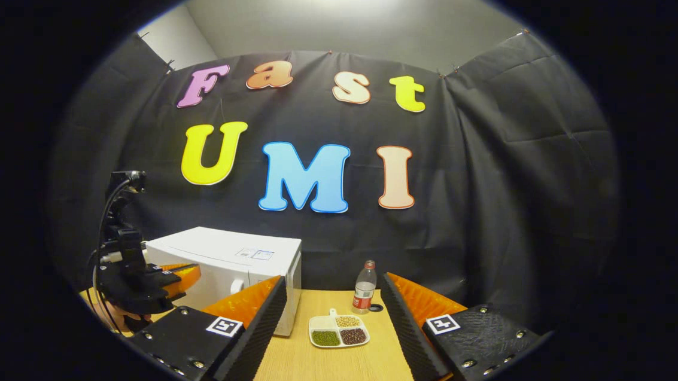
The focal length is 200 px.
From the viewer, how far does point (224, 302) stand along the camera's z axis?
0.276 ft

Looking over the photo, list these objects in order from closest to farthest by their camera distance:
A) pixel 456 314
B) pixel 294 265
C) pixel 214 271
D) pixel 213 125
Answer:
pixel 456 314 → pixel 214 271 → pixel 294 265 → pixel 213 125

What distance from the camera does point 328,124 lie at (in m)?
0.767

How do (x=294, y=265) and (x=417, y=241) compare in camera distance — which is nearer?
(x=294, y=265)

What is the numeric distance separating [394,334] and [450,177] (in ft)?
2.463

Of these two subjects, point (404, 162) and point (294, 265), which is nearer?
point (294, 265)

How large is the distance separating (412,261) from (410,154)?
531 millimetres

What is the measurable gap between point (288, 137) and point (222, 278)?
62.3 centimetres

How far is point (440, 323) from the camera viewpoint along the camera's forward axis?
0.059m

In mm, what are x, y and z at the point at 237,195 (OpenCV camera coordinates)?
(-401, 18, 680)

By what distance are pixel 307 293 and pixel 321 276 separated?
103 mm

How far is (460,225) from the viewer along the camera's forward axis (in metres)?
0.738

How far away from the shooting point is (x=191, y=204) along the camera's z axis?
64.0cm

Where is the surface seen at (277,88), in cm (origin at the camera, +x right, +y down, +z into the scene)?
(-28.1, -54.8, 75.2)

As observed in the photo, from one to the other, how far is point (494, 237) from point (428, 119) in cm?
68.9

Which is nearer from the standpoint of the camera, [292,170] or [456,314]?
[456,314]

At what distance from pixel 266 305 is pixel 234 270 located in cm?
30.8

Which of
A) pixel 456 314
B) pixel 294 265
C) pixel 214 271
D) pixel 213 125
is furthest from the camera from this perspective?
pixel 213 125

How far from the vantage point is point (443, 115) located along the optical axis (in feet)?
2.744

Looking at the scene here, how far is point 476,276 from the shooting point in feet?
1.945

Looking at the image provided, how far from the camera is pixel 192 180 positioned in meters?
0.647

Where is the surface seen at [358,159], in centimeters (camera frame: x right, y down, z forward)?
(7.8, -14.1, 76.6)

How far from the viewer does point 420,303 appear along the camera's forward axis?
0.299ft
